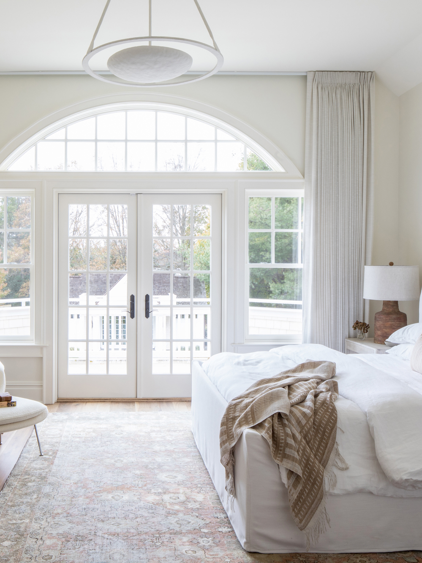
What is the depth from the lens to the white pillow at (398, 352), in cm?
336.3
